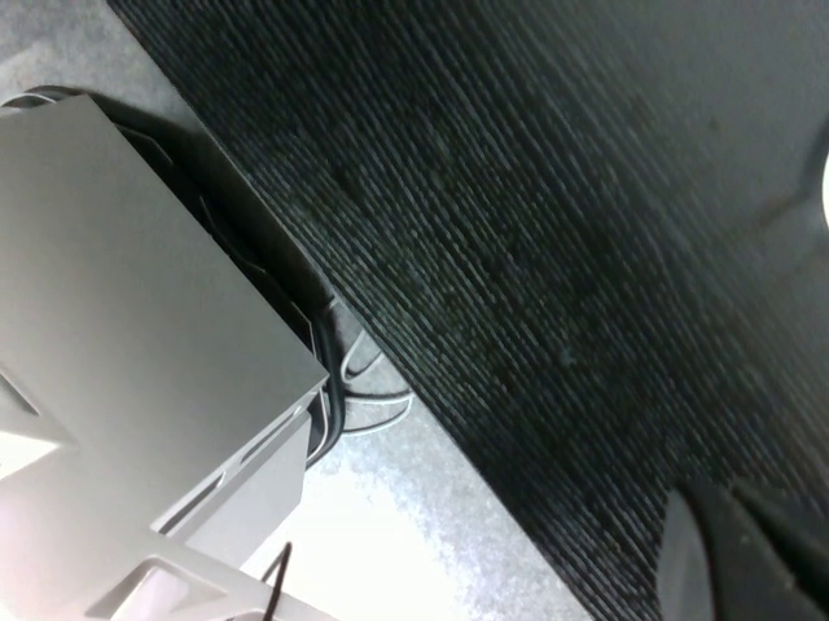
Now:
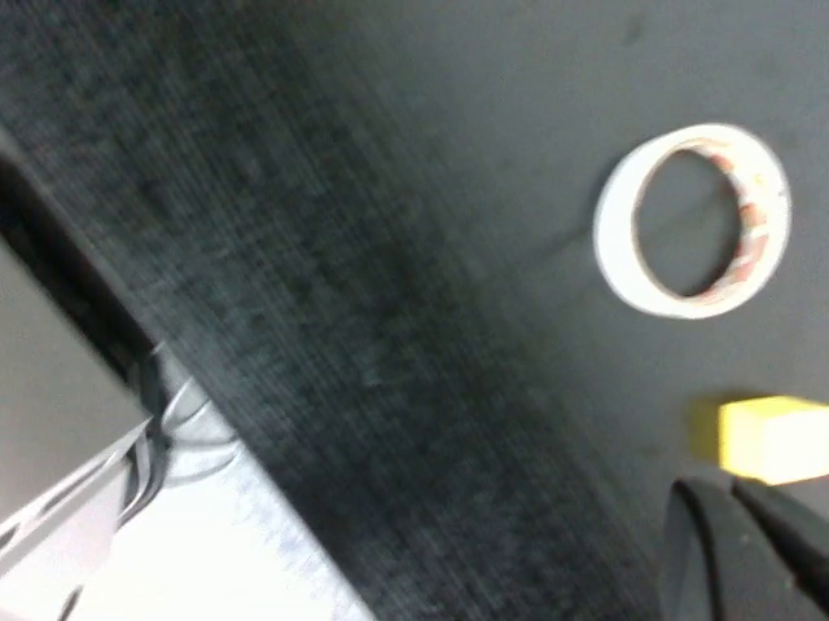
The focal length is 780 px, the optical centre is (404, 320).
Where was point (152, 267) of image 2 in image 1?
[349, 249]
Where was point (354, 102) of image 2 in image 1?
[546, 67]
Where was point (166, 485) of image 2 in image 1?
[345, 432]
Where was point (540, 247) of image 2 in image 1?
[756, 211]
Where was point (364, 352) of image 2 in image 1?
[559, 331]
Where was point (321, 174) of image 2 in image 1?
[512, 146]
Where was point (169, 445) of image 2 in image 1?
[345, 395]
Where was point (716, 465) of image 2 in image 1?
out of view
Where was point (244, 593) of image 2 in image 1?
[420, 536]
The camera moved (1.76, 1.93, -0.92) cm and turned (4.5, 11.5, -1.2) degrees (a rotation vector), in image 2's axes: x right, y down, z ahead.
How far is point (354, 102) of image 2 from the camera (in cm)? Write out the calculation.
Same point in image 1: (546, 67)
Lens distortion: small
Without the rotation = (546, 67) rotated by (-4.5, -11.5, 1.2) degrees = (391, 138)
Disparity in x = 391 - 354 = 37 px
Pixels from centre = 391 - 404 = -13 px
Depth = (focal length * move right - pixels from centre * move ahead) / disparity = (780 * 1.76 - (-13) * (-0.92)) / 37 = (1372.8 - 11.96) / 37 = 1360.84 / 37 = 36.8 cm
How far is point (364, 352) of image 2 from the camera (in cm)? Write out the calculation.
Same point in image 1: (559, 331)
Lens distortion: small
Without the rotation = (559, 331) rotated by (-4.5, -11.5, 1.2) degrees = (400, 393)
Disparity in y = 393 - 352 = 41 px
Pixels from centre = 393 - 320 = 73 px
Depth = (focal length * move down - pixels from centre * move ahead) / disparity = (780 * 1.93 - 73 * (-0.92)) / 41 = (1505.4 - (-67.16)) / 41 = 1572.56 / 41 = 38.4 cm
